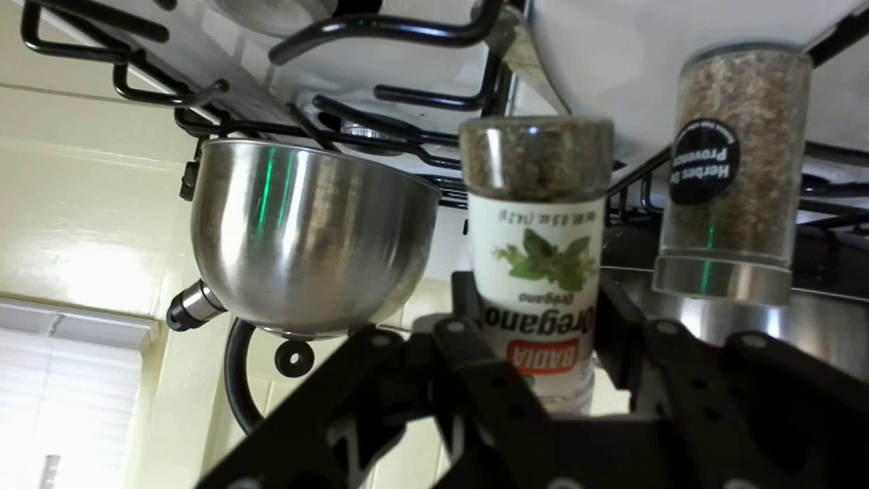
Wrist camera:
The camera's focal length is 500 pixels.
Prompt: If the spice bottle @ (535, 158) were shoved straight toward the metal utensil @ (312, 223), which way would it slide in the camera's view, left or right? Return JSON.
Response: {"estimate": "left"}

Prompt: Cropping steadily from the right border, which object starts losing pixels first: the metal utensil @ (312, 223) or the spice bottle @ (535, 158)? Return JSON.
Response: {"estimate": "the spice bottle"}

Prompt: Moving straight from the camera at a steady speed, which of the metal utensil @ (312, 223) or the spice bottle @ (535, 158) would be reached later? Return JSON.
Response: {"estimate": "the metal utensil"}

